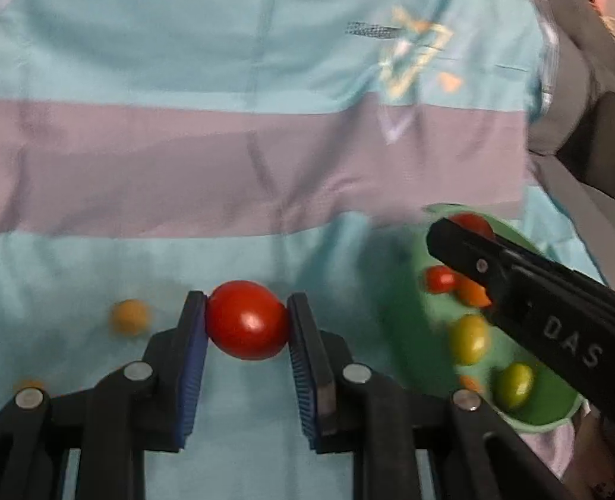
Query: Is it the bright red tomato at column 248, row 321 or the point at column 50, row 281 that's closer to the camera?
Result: the bright red tomato at column 248, row 321
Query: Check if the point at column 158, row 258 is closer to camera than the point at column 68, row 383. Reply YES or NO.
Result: NO
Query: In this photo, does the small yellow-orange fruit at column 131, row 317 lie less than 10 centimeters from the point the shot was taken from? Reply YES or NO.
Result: NO
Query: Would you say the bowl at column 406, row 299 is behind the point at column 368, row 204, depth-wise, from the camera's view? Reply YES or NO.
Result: NO
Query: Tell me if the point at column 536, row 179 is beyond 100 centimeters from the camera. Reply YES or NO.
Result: NO
